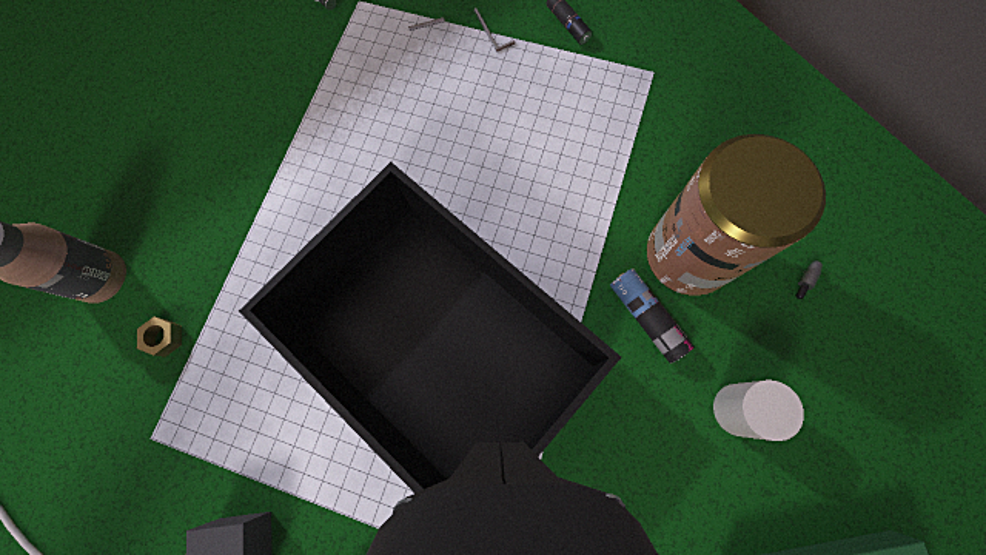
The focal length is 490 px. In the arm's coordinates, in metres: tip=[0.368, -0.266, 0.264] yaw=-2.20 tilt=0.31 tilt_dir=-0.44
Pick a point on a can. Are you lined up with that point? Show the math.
Can: at (737, 213)
Spot straight below the gripper: (511, 429)
Gap right in the picture ~ 0.123 m
Gap up in the picture ~ 0.109 m
Picture right, in the arm's axes = (cos(yaw), sin(yaw)) = (cos(-2.20), sin(-2.20)) = (-0.589, -0.808)
Picture up, in the arm's axes = (-sin(yaw), cos(yaw)) = (0.808, -0.589)
Move = gap right * picture right + gap up * picture up = 0.123 * (-0.589, -0.808) + 0.109 * (0.808, -0.589) = (0.016, -0.164) m
New position = tip + move = (0.368, -0.266) + (0.016, -0.164) = (0.384, -0.430) m
Distance to move = sqrt(0.016**2 + (-0.164)**2) = 0.165 m
Lined up (within 0.02 m)? 0.165 >= 0.02, so no
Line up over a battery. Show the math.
Battery: at (652, 316)
Spot straight below the gripper: (511, 429)
Gap right in the picture ~ 0.102 m
Gap up in the picture ~ 0.074 m
Picture right, in the arm's axes = (cos(yaw), sin(yaw)) = (cos(-2.20), sin(-2.20)) = (-0.589, -0.808)
Picture up, in the arm's axes = (-sin(yaw), cos(yaw)) = (0.808, -0.589)
Move = gap right * picture right + gap up * picture up = 0.102 * (-0.589, -0.808) + 0.074 * (0.808, -0.589) = (0.000, -0.126) m
New position = tip + move = (0.368, -0.266) + (0.000, -0.126) = (0.368, -0.392) m
Distance to move = sqrt(0.000**2 + (-0.126)**2) = 0.126 m
Lined up before moving (within 0.02 m)? 0.126 >= 0.02, so no
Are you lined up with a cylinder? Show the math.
Cylinder: at (758, 410)
Spot straight below the gripper: (511, 429)
Gap right in the picture ~ 0.153 m
Gap up in the picture ~ 0.010 m
Picture right, in the arm's axes = (cos(yaw), sin(yaw)) = (cos(-2.20), sin(-2.20)) = (-0.589, -0.808)
Picture up, in the arm's axes = (-sin(yaw), cos(yaw)) = (0.808, -0.589)
Move = gap right * picture right + gap up * picture up = 0.153 * (-0.589, -0.808) + 0.010 * (0.808, -0.589) = (-0.082, -0.130) m
New position = tip + move = (0.368, -0.266) + (-0.082, -0.130) = (0.286, -0.396) m
Distance to move = sqrt((-0.082)**2 + (-0.130)**2) = 0.154 m
Lined up (within 0.02 m)? 0.154 >= 0.02, so no
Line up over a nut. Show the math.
Nut: at (151, 332)
Spot straight below the gripper: (511, 429)
Gap right in the picture ~ -0.274 m
Gap up in the picture ~ 0.076 m
Picture right, in the arm's axes = (cos(yaw), sin(yaw)) = (cos(-2.20), sin(-2.20)) = (-0.589, -0.808)
Picture up, in the arm's axes = (-sin(yaw), cos(yaw)) = (0.808, -0.589)
Move = gap right * picture right + gap up * picture up = -0.274 * (-0.589, -0.808) + 0.076 * (0.808, -0.589) = (0.223, 0.177) m
New position = tip + move = (0.368, -0.266) + (0.223, 0.177) = (0.591, -0.089) m
Distance to move = sqrt(0.223**2 + 0.177**2) = 0.285 m
Lined up before moving (within 0.02 m)? 0.285 >= 0.02, so no
